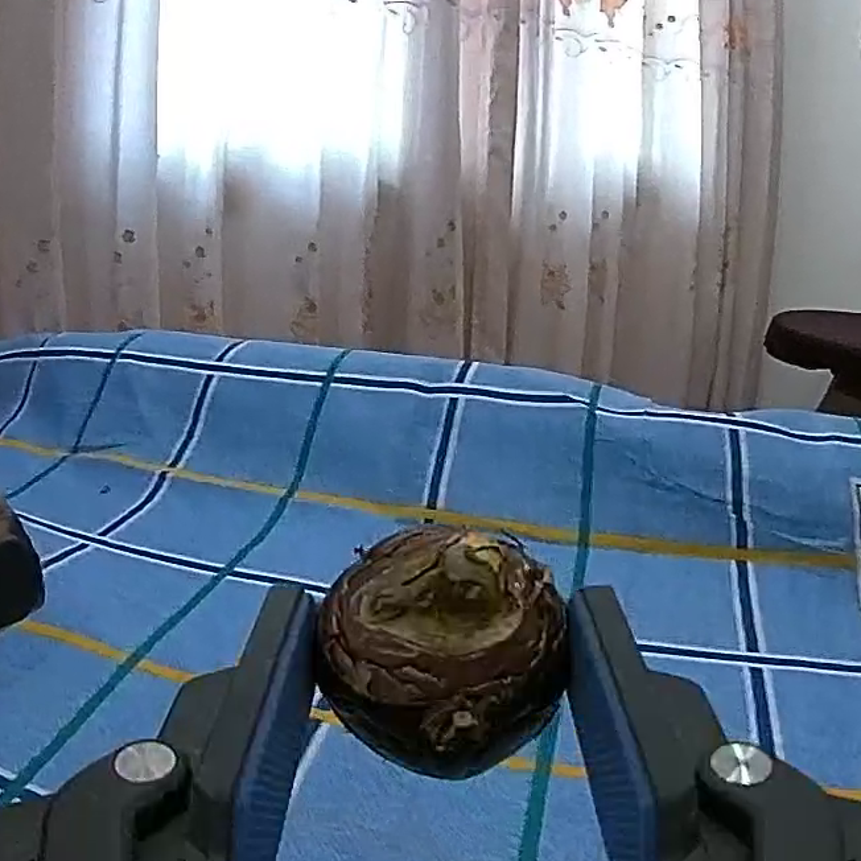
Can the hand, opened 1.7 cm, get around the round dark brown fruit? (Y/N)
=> N
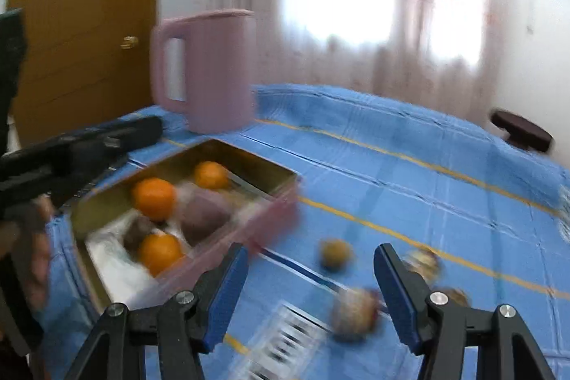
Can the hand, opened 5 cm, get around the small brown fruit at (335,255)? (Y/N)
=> Y
